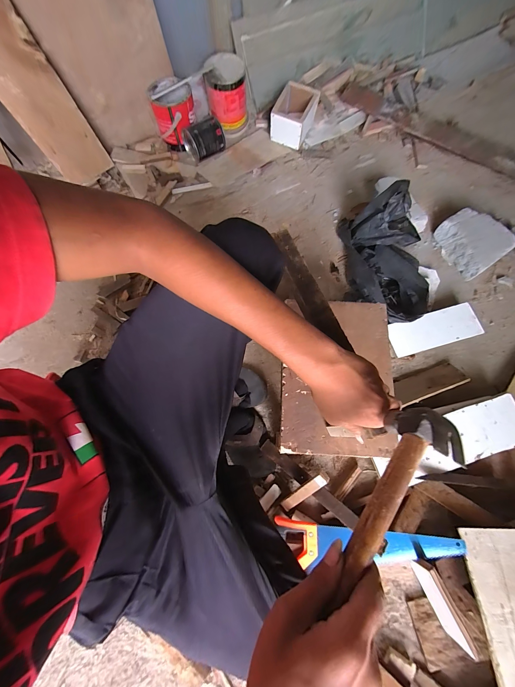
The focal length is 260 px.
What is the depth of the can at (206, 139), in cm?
95.7
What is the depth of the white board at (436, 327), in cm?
74.6
